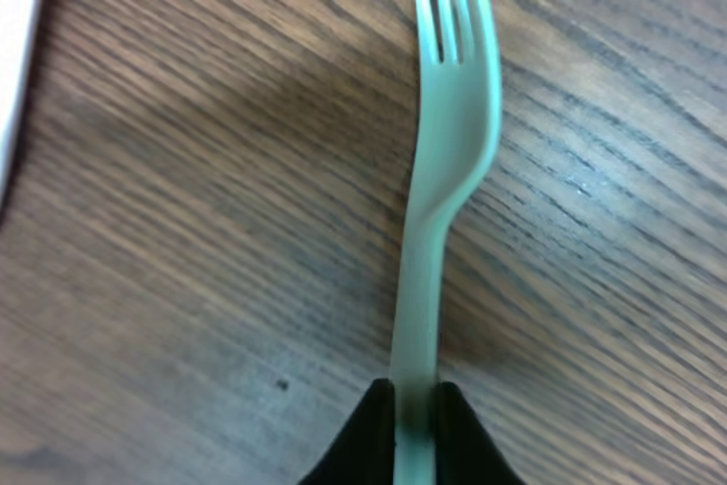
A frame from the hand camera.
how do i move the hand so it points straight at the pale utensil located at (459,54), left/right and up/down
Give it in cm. 1.0 to the right / 6.7 up
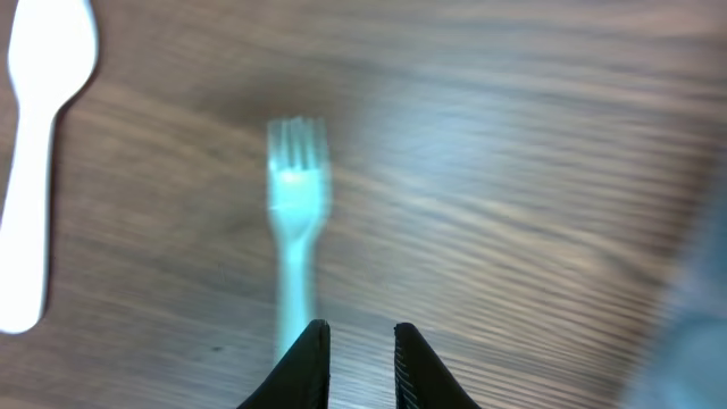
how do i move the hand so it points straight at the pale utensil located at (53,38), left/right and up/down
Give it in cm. 13.2 to the left / 6.8 up
